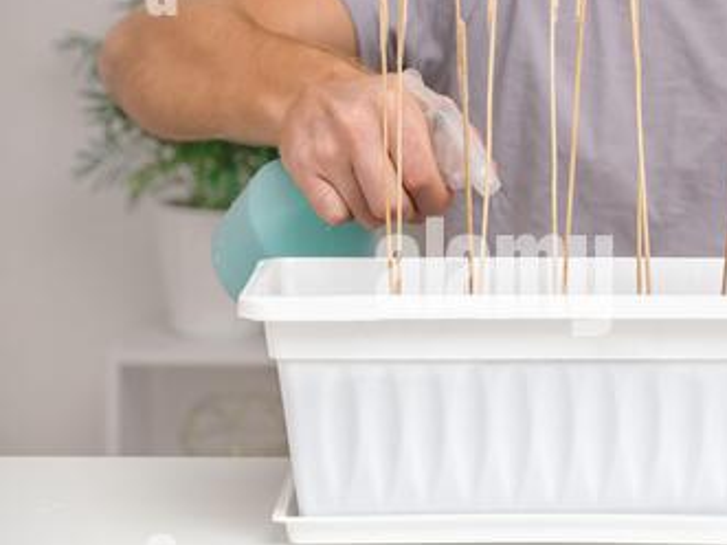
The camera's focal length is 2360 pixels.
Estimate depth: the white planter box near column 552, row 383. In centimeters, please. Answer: I'd estimate 140.3 cm.
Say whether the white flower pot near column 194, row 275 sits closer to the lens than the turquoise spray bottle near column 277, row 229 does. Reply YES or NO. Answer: NO
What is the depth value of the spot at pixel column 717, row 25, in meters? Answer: The spot at pixel column 717, row 25 sits about 2.182 m away.
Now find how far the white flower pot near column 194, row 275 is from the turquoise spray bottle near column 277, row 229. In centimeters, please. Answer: approx 159.7 cm
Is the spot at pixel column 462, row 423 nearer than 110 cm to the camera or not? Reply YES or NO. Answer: NO
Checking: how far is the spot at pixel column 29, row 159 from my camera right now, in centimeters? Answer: Depth: 343.9 cm.
